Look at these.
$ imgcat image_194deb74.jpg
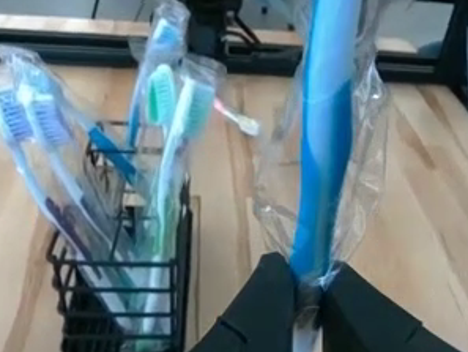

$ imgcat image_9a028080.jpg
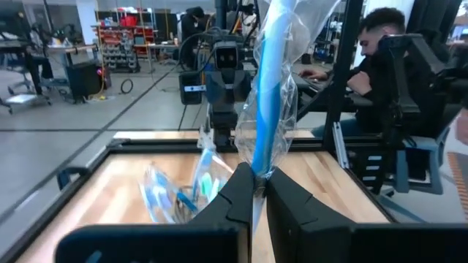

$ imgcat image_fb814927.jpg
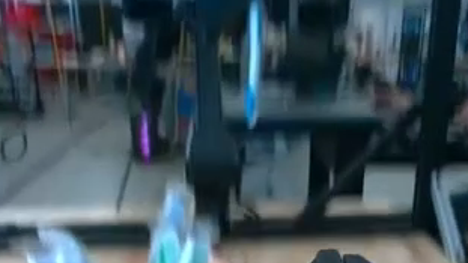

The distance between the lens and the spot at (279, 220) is 81.1 centimetres.
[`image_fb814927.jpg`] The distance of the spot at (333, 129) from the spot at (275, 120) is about 13.3 centimetres.
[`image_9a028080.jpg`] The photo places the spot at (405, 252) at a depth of 3.6 centimetres.
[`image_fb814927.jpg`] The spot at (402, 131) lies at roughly 78.2 centimetres from the camera.
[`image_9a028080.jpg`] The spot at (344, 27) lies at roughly 63.1 centimetres from the camera.
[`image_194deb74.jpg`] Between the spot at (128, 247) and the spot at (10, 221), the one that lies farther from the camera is the spot at (10, 221).
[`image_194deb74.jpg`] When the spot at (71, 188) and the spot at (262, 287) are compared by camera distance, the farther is the spot at (71, 188).
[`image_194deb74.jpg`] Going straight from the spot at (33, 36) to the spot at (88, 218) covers 55.5 centimetres.
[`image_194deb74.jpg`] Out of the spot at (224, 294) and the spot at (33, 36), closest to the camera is the spot at (224, 294).
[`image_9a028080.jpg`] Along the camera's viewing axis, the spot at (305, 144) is 82.8 centimetres out.
